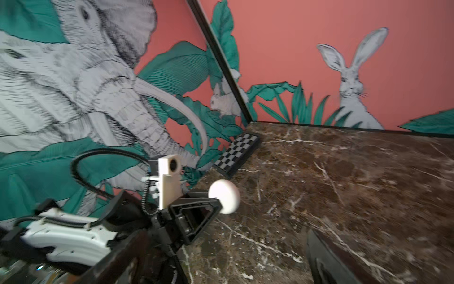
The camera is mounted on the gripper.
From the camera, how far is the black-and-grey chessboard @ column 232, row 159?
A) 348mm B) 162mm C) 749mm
C) 749mm
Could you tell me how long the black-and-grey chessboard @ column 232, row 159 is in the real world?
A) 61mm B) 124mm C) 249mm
C) 249mm
